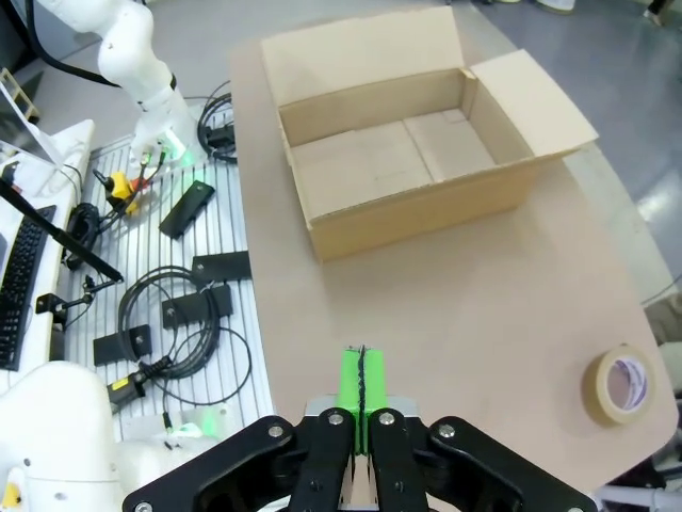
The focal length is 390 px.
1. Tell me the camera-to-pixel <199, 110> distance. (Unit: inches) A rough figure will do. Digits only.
38
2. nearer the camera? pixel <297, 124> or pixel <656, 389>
pixel <656, 389>
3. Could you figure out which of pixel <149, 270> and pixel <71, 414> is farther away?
pixel <149, 270>
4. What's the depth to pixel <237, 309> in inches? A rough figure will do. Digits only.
29
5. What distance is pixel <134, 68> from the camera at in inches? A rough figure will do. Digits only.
24
